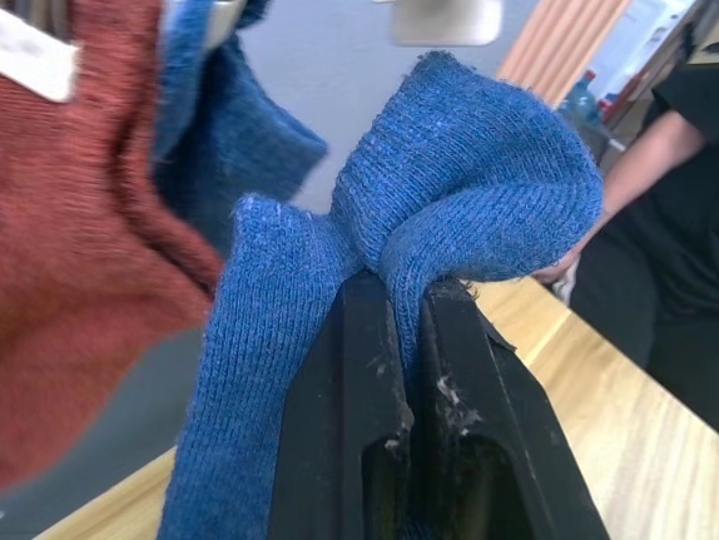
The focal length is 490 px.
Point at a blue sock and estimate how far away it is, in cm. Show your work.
Position in the image: (469, 182)
Edge pixels: (180, 437), (536, 100)
Span in the image = √((536 - 180)² + (437 - 100)²) = 490 px
Actual span ≈ 8.7 cm
Distance from the camera = focal length · actual span / span in the image = 490 · 8.7 / 490 = 8.7 cm
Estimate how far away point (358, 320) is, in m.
0.076
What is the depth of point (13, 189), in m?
0.096
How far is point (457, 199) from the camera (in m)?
0.089
